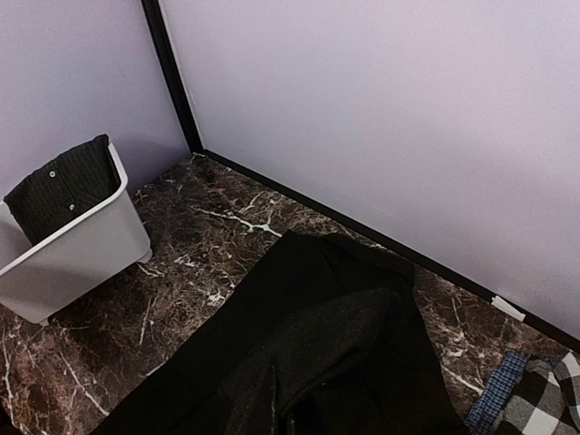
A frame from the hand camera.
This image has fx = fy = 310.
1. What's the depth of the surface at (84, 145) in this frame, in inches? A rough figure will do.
20 inches
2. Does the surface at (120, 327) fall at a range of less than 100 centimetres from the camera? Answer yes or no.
yes
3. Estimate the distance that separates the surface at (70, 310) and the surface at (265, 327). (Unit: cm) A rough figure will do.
38 centimetres
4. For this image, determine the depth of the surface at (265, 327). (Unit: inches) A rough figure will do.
16 inches
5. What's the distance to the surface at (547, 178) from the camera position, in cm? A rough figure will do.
27 centimetres
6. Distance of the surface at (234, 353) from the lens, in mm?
392 millimetres
